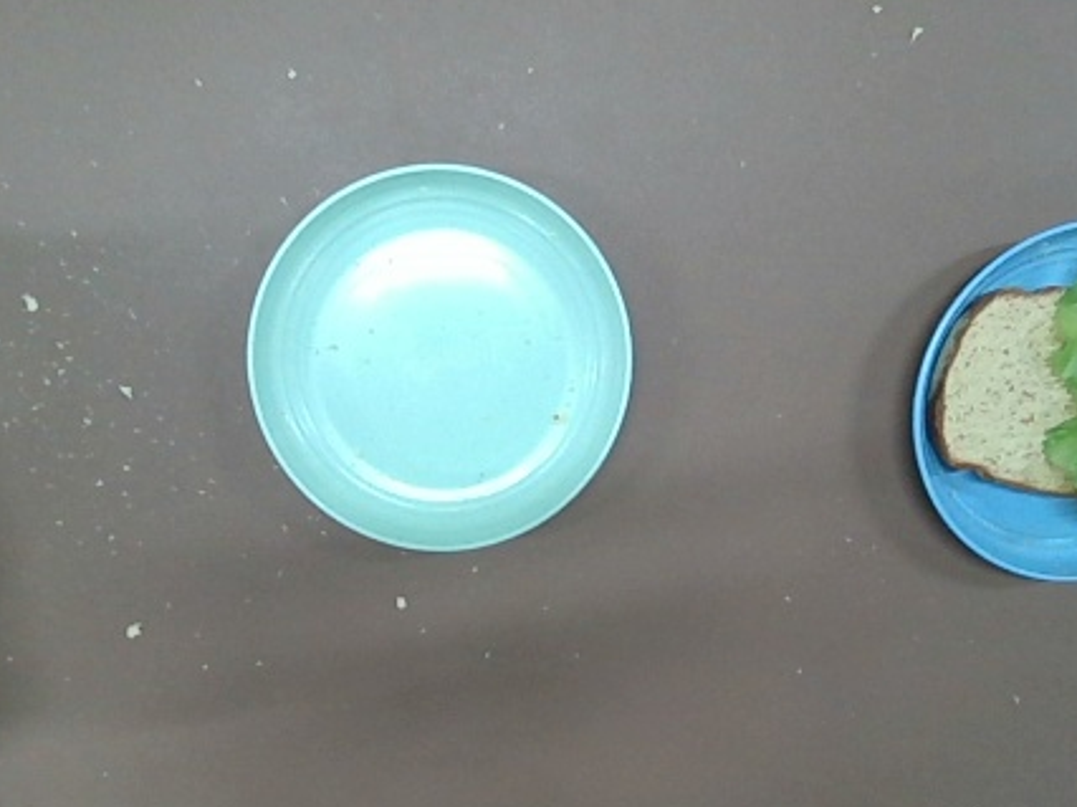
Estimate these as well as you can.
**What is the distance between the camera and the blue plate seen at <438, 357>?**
roughly 20.6 in

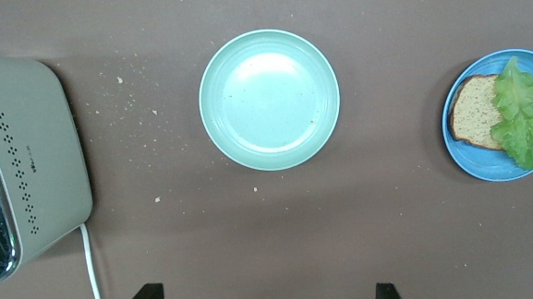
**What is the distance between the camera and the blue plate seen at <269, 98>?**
roughly 20.6 in

